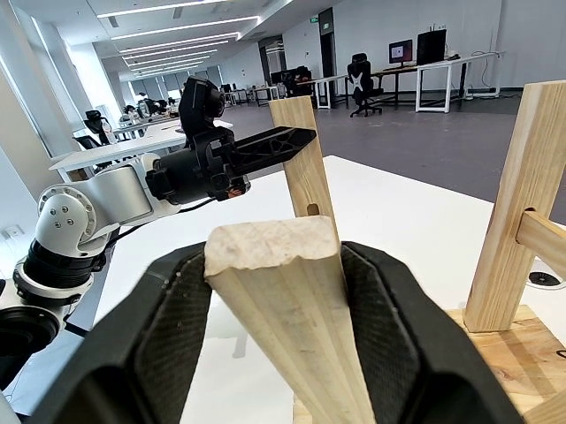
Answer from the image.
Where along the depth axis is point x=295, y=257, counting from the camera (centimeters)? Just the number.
8.1
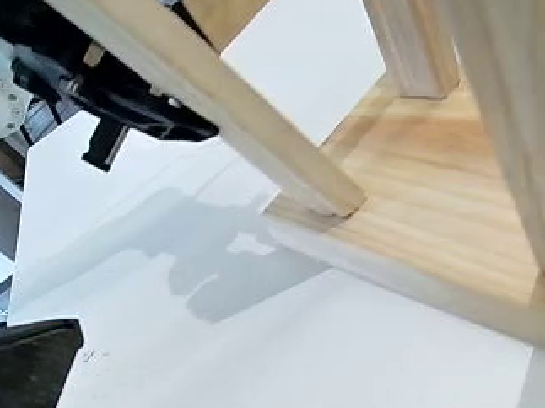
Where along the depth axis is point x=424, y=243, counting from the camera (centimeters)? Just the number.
22.2
